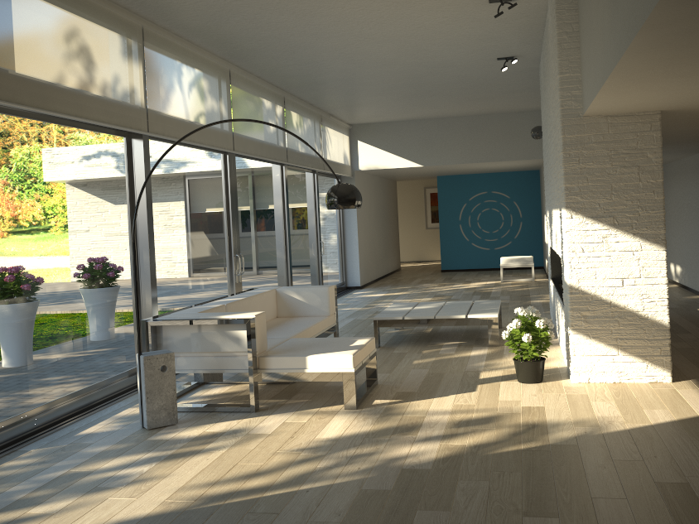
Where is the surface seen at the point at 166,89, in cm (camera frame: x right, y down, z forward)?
(-162, -152, 647)

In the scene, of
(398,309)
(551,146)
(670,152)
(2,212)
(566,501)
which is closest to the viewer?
(566,501)

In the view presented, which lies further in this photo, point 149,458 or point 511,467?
point 149,458

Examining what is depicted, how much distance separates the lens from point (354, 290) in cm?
1338

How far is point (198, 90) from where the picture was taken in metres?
7.12

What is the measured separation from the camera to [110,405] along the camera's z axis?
5.51m

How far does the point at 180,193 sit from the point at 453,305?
3.09 metres

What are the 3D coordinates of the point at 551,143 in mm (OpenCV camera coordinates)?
(1841, -1076, 6590)

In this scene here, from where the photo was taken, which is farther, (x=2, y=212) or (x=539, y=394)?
(x=539, y=394)

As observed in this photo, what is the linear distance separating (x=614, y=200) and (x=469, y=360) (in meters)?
1.98

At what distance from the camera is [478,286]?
13.0 m

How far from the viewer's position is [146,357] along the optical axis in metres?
4.75

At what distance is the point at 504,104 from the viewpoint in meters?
11.9

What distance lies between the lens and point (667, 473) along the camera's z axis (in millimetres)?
3502

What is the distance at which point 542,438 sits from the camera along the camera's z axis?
163 inches

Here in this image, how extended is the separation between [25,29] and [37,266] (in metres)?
1.54

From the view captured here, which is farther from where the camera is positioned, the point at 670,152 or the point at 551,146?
the point at 670,152

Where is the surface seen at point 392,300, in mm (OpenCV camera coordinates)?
(665, 603, 11449)

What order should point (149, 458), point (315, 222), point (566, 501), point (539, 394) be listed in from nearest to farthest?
point (566, 501), point (149, 458), point (539, 394), point (315, 222)

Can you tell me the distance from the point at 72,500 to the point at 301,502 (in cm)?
113

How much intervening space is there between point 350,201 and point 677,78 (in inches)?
96.0

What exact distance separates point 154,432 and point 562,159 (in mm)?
3389

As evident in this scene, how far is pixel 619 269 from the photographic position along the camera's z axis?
5275mm
